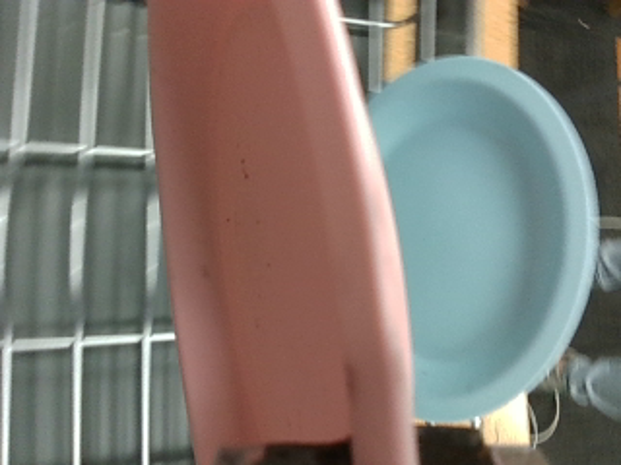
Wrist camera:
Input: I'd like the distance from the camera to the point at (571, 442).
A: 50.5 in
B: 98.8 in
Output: A: 50.5 in
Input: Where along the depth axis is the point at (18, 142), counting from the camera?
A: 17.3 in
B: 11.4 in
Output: B: 11.4 in
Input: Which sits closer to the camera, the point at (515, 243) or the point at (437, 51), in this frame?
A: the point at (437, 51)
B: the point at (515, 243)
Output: B: the point at (515, 243)
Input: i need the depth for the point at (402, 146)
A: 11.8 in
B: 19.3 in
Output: A: 11.8 in
